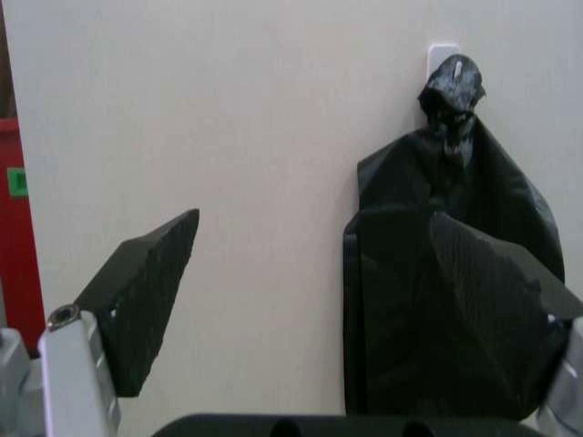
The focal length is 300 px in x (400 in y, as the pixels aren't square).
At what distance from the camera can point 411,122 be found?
449mm

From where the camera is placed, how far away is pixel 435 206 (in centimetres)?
43.9

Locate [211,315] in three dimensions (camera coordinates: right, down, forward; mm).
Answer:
(-117, 111, 447)

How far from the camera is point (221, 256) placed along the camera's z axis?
0.439 meters

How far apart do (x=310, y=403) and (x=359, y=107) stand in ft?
1.180

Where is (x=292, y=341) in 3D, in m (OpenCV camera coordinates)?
(0.005, 0.147, 0.467)

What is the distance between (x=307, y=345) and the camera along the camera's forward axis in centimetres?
47.0

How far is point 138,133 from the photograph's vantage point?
0.404 meters

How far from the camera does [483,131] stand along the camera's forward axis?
1.387ft

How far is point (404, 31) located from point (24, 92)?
1.708 feet

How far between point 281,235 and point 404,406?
0.927 ft

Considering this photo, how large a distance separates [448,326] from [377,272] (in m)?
0.137

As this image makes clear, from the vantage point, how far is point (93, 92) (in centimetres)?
39.0

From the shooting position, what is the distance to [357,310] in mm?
447

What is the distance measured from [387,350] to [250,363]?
0.214 metres

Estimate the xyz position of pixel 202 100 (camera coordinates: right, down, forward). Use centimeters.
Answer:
(-12.0, -12.2, 41.0)

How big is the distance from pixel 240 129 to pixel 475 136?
0.337 meters

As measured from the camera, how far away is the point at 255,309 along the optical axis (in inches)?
17.88
